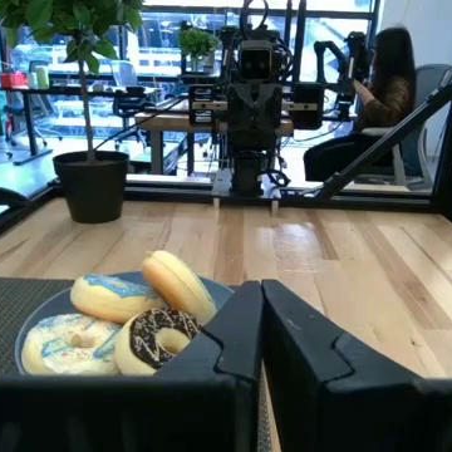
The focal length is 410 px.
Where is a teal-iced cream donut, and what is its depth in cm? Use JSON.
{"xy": [111, 299], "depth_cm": 34.1}
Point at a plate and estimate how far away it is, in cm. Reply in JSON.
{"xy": [57, 306], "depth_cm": 37.2}
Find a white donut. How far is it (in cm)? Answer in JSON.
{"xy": [68, 349], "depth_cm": 29.6}
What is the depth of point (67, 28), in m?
0.55
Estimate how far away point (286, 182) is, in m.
0.79
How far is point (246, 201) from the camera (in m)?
0.75
